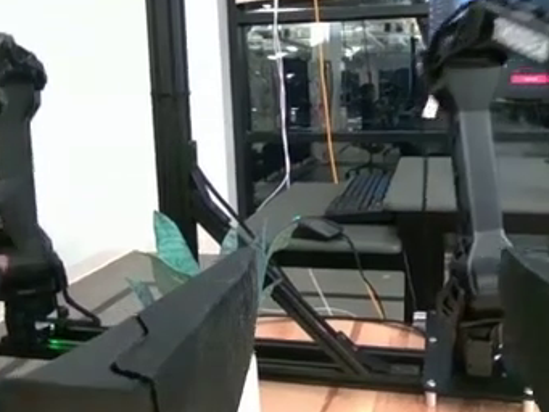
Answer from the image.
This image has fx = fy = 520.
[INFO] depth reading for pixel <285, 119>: 3.71 meters
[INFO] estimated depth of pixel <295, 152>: 3.76 meters
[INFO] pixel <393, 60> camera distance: 3.39 meters
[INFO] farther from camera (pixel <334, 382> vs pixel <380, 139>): pixel <380, 139>
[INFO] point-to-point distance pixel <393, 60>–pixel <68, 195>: 2.15 meters
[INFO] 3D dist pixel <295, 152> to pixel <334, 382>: 3.18 meters
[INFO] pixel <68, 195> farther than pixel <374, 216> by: 1.89 meters
